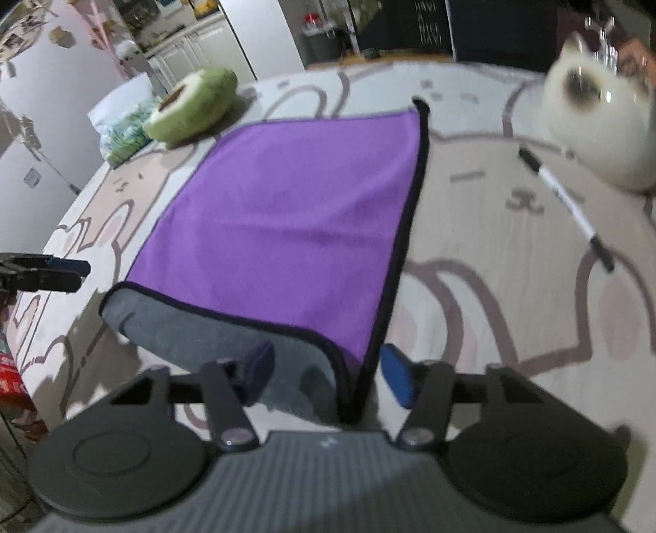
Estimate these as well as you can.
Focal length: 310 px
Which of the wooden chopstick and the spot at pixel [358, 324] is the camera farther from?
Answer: not found
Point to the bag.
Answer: [119, 127]
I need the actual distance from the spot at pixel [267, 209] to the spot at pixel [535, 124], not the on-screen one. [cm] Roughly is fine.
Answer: about 32 cm
